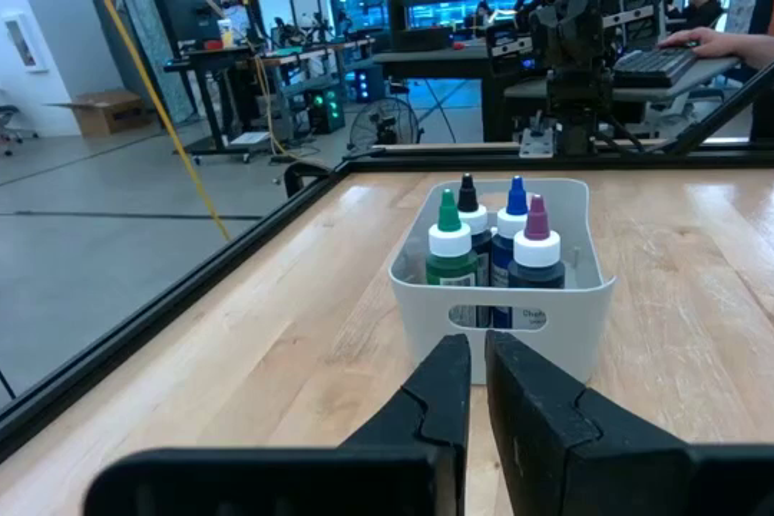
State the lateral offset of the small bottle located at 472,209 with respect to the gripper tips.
Right 1.9 cm.
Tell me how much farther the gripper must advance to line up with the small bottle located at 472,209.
Approximately 22.2 cm.
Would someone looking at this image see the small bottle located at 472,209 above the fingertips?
Yes.
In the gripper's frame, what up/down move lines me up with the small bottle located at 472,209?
Down 2.1 cm.
